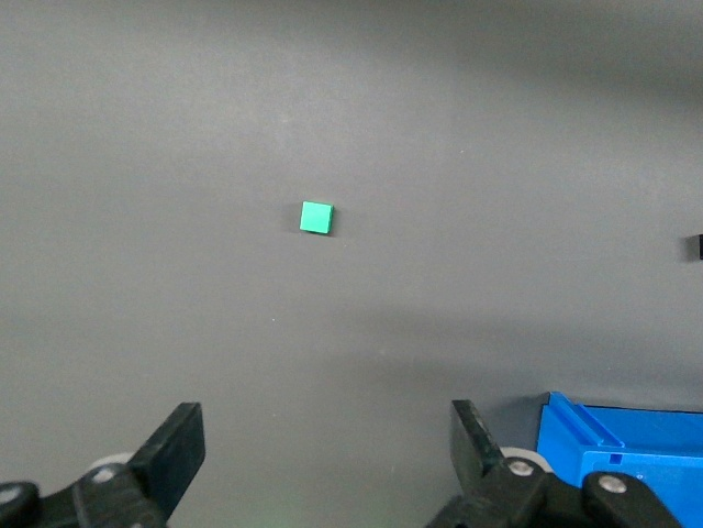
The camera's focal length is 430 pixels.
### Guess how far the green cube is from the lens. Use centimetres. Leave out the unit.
55.1

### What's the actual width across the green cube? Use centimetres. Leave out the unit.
3.8

